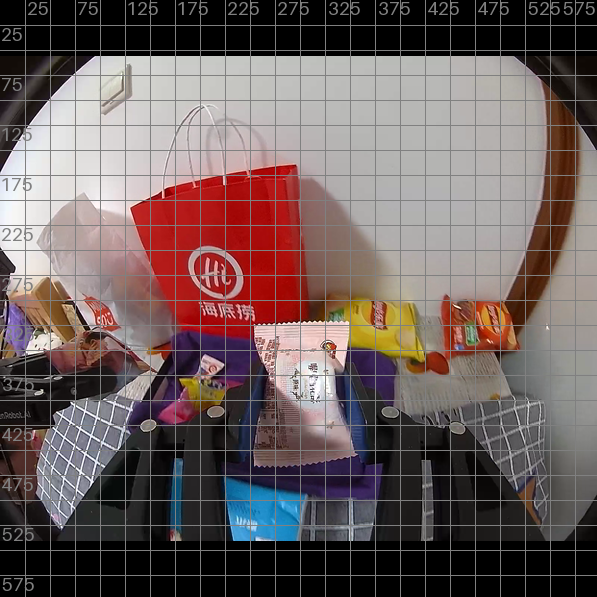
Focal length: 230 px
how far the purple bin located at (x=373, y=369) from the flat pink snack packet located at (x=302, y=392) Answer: That's roughly 23.2 cm.
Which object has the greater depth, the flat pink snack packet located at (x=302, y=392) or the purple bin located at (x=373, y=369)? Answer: The purple bin is farther.
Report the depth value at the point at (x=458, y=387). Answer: Close to 29.5 cm.
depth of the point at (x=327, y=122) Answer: 23.0 cm from the camera.
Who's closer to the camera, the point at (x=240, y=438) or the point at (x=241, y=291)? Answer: It's the point at (x=240, y=438).
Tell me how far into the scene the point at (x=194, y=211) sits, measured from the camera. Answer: 22.8 cm, roughly.
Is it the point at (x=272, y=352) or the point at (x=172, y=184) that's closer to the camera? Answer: That would be the point at (x=272, y=352).
